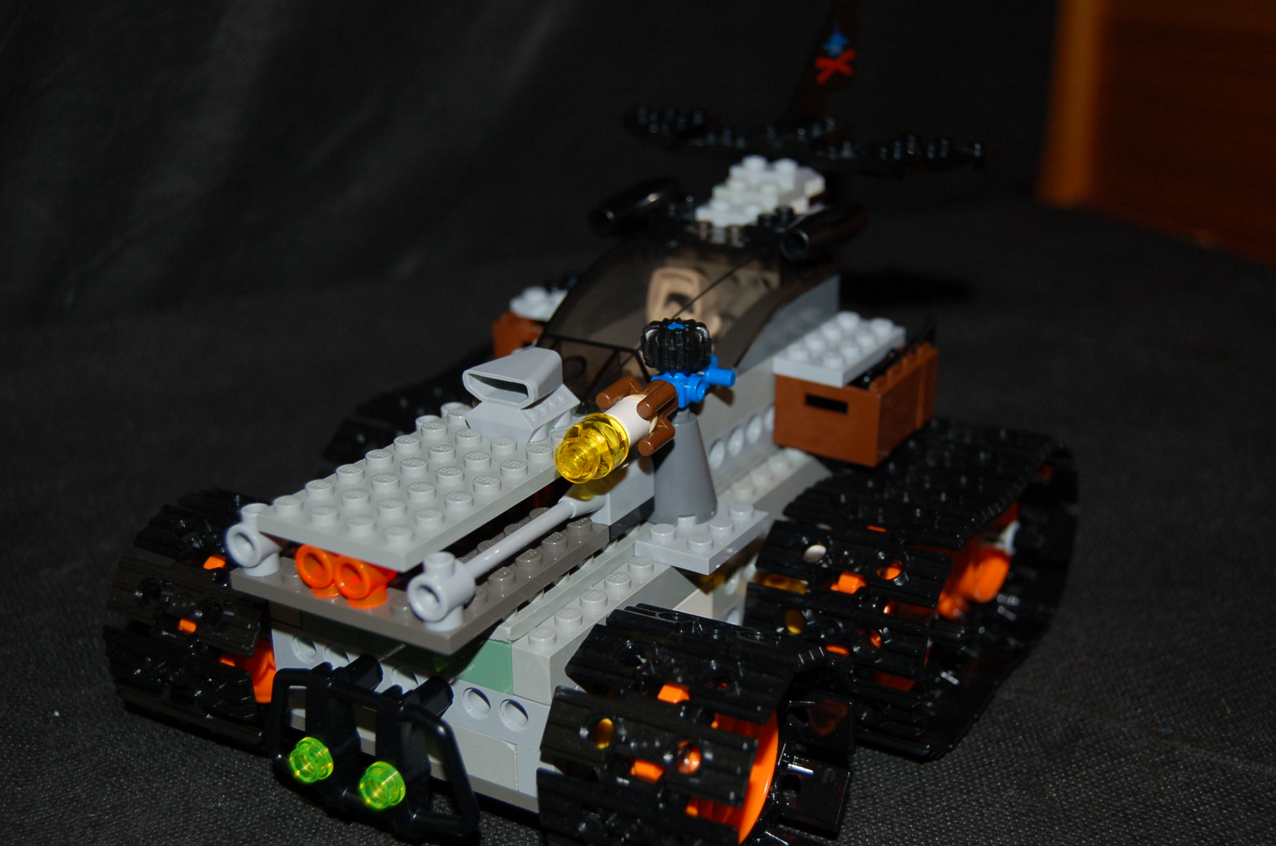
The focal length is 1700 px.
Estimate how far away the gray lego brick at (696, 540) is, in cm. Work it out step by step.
Opposite edges: (635, 554), (761, 510)
Actual size ~ 2.6 cm
Size in pixels = sqrt((761 - 635)**2 + (554 - 510)**2) = 133 px
Depth = focal length * actual size / size in pixels = 1700 * 2.6 / 133 = 33.2 cm
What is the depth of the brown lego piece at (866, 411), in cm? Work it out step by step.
Opposite edges: (774, 430), (935, 393)
Actual size ~ 3.6 cm
Size in pixels = sqrt((935 - 774)**2 + (430 - 393)**2) = 165 px
Depth = focal length * actual size / size in pixels = 1700 * 3.6 / 165 = 37.1 cm
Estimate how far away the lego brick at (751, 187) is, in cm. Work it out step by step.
Opposite edges: (695, 209), (824, 186)
Actual size ~ 3.0 cm
Size in pixels = sqrt((824 - 695)**2 + (209 - 186)**2) = 131 px
Depth = focal length * actual size / size in pixels = 1700 * 3.0 / 131 = 38.9 cm
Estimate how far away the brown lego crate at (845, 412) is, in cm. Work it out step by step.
Opposite edges: (773, 433), (935, 396)
Actual size ~ 3.6 cm
Size in pixels = sqrt((935 - 773)**2 + (433 - 396)**2) = 166 px
Depth = focal length * actual size / size in pixels = 1700 * 3.6 / 166 = 36.9 cm
